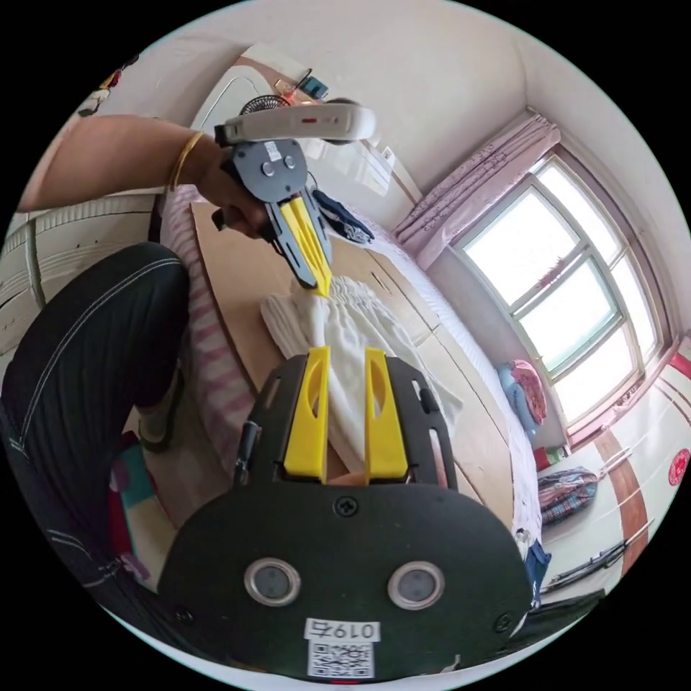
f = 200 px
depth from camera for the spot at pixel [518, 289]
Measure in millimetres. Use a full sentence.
The spot at pixel [518, 289] lies at roughly 2392 millimetres from the camera.
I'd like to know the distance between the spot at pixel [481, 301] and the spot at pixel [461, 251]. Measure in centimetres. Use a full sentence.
The distance from the spot at pixel [481, 301] to the spot at pixel [461, 251] is 89.0 centimetres.
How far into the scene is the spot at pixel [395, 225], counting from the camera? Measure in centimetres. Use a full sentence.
The spot at pixel [395, 225] has a depth from the camera of 265.2 centimetres.
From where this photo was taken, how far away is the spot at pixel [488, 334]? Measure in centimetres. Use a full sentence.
The spot at pixel [488, 334] has a depth from the camera of 257.6 centimetres.
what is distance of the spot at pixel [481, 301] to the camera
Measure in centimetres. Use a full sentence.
Relative to the camera, the spot at pixel [481, 301] sits at a depth of 256.5 centimetres.
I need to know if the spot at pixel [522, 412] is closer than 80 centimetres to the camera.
No
